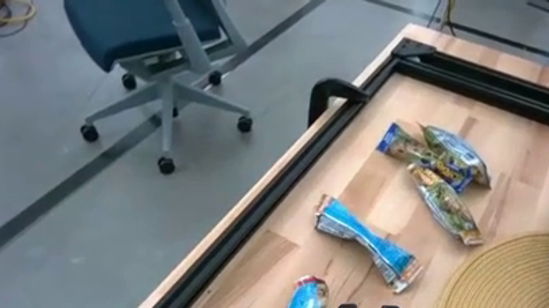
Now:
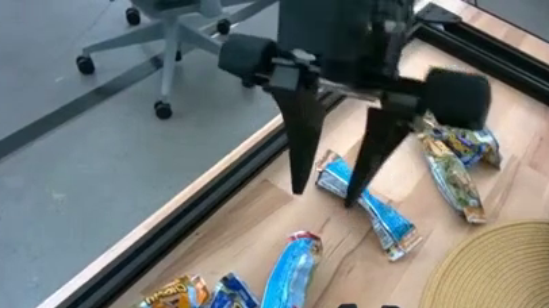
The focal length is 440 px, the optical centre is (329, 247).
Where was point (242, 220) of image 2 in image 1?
[250, 273]
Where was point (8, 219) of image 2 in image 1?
[31, 290]
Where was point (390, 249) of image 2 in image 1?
[393, 282]
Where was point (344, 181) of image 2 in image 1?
[341, 223]
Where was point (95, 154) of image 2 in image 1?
[107, 216]
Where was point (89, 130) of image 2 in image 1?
[99, 194]
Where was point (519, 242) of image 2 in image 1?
[518, 257]
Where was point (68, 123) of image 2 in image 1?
[78, 190]
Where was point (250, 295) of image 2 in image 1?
out of view
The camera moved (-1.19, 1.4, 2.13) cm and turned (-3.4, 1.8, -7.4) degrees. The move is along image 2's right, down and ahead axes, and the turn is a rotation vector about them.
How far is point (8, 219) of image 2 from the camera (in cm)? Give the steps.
Same point in image 1: (31, 290)
Lens distortion: small
Without the rotation = (31, 290) rotated by (3.4, -1.8, 7.4) degrees = (9, 224)
Shift in y = 224 − 219 = 5 px, too small to triangulate
Depth by eye ≈ 130.0 cm
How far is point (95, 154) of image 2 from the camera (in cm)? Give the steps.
Same point in image 1: (107, 216)
Lens distortion: small
Without the rotation = (107, 216) rotated by (3.4, -1.8, 7.4) degrees = (95, 159)
Shift in y = 159 − 154 = 5 px, too small to triangulate
Depth by eye ≈ 149.0 cm
